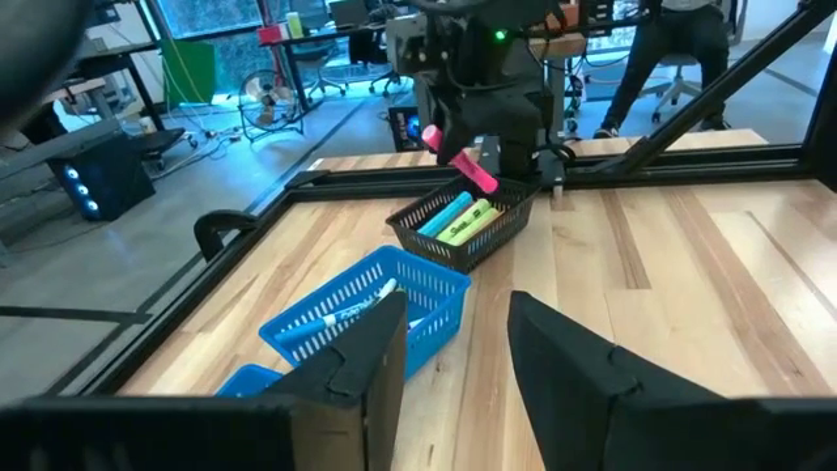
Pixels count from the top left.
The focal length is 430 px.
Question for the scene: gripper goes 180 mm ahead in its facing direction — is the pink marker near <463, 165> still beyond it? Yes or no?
Yes.
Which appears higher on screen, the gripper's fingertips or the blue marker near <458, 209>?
The blue marker near <458, 209>.
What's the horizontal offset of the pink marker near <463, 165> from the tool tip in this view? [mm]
Right: 33 mm.
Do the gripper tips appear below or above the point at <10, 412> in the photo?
Above.
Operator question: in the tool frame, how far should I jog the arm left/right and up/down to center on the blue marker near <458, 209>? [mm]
Right: 34 mm and down: 90 mm.
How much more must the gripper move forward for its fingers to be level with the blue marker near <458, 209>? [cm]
Approx. 41.1 cm.
